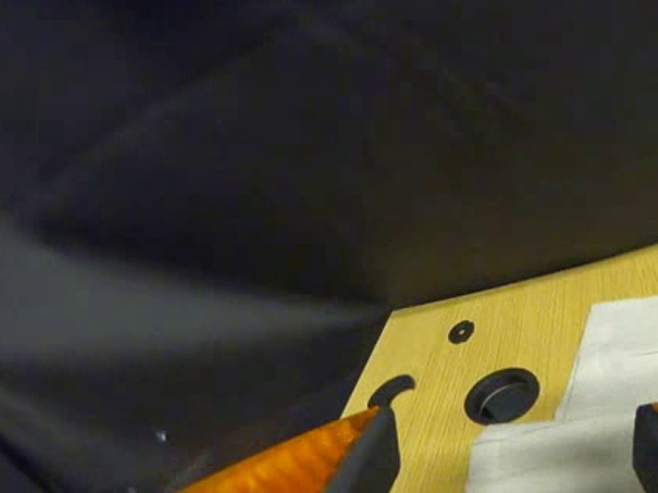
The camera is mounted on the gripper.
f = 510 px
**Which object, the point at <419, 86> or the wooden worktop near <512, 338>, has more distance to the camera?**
That's the wooden worktop near <512, 338>.

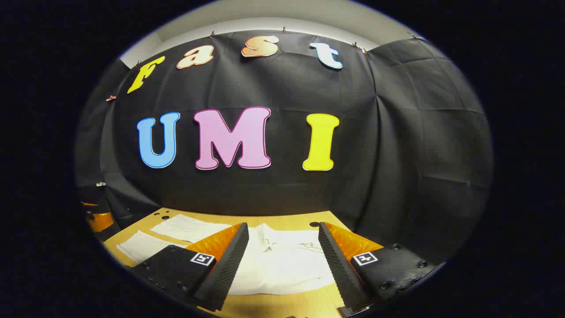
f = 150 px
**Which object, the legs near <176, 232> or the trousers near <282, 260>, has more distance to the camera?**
That's the legs.

